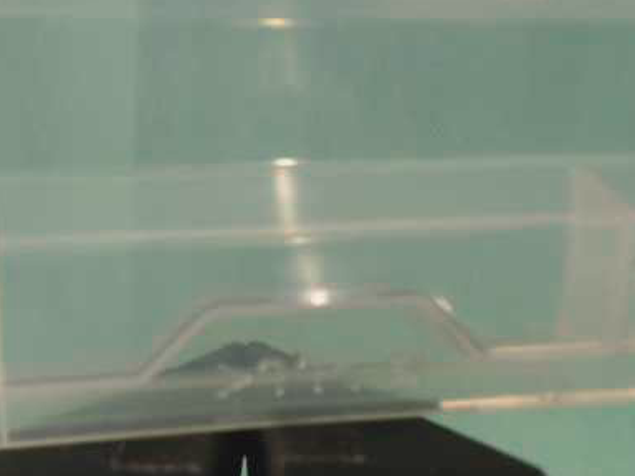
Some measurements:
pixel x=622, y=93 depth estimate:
0.281 meters
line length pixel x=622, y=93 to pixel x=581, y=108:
0.011 meters
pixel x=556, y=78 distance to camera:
0.276 meters
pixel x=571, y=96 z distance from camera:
0.278 meters
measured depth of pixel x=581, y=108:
0.279 meters
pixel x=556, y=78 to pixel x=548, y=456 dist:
0.111 meters
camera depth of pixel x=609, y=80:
0.279 meters
